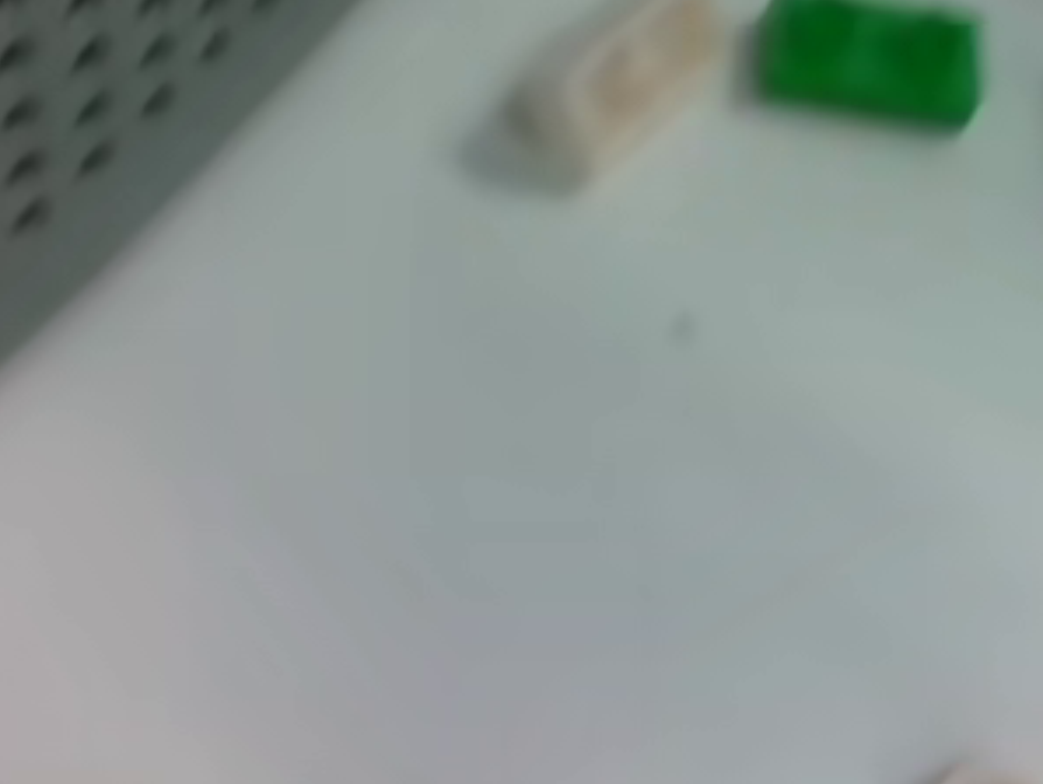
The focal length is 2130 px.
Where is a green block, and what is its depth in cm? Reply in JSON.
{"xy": [845, 50], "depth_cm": 30.8}
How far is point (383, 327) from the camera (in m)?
0.280
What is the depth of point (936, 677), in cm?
27.0
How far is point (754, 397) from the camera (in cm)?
28.5
